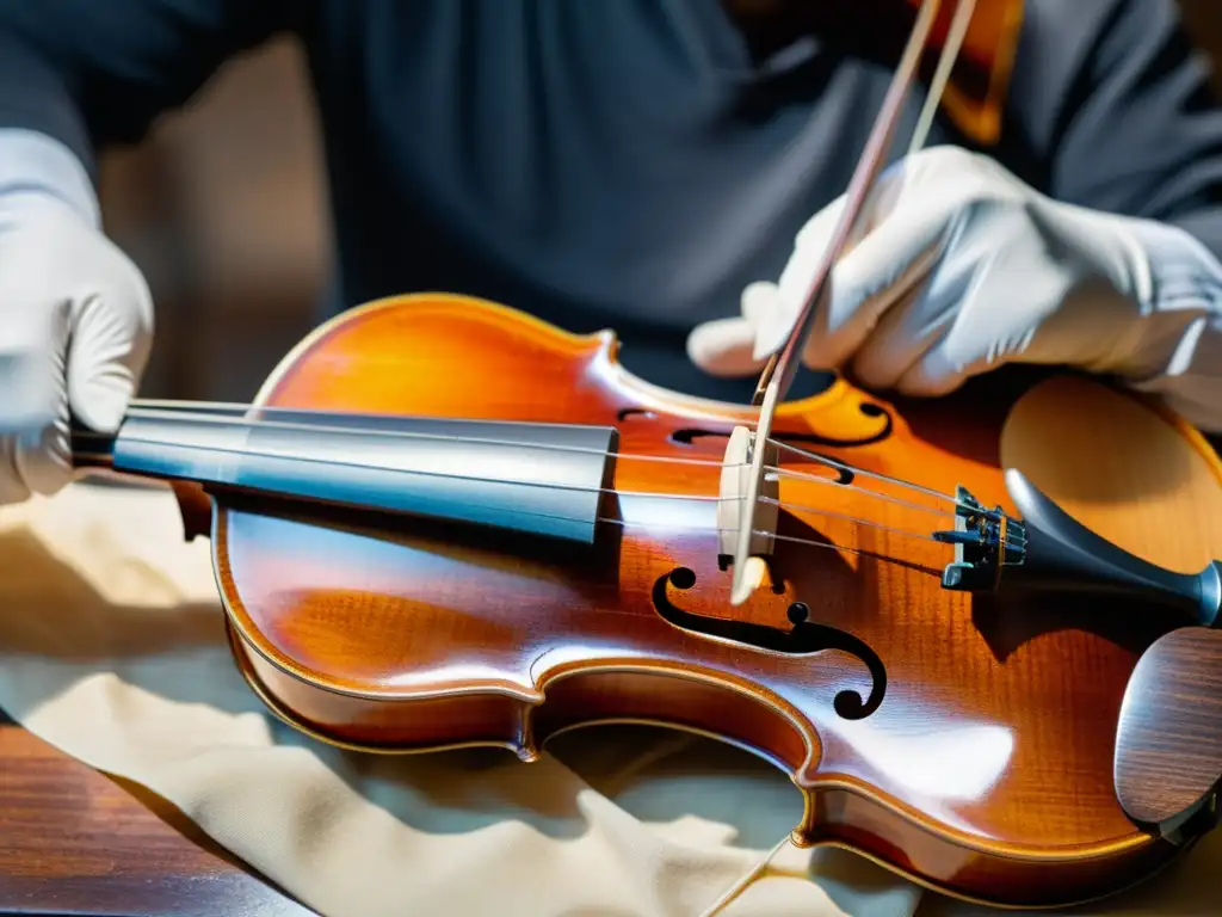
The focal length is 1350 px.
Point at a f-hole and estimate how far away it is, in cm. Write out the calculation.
Pixel: (777, 639)
Endpoints: (655, 588), (884, 684)
Apparent size = sqrt((884 - 655)^2 + (684 - 588)^2) = 248 px
Real size ≈ 7.0 cm
Distance from the camera = focal length * real size / apparent size = 1350 * 7.0 / 248 = 38.1 cm
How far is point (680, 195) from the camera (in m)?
0.564
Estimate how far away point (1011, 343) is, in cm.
41.3
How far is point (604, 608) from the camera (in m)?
0.387
